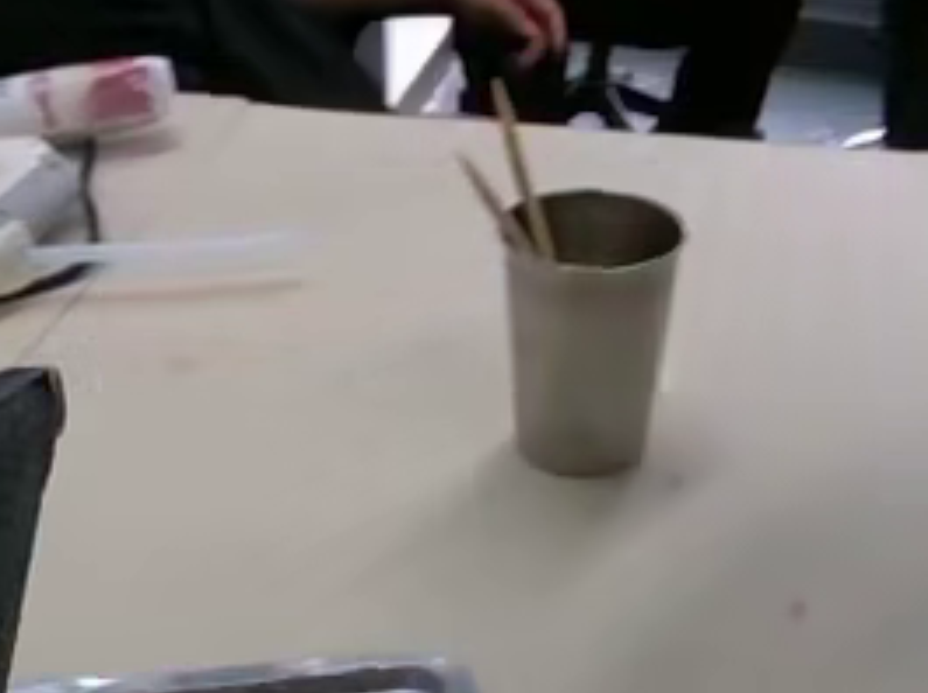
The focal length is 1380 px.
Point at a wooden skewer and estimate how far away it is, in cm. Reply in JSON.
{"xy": [523, 180], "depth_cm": 48.6}
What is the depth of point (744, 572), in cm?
41.7
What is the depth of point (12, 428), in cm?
9.1
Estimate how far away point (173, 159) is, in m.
0.736
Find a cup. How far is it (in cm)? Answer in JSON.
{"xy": [593, 302], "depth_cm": 44.4}
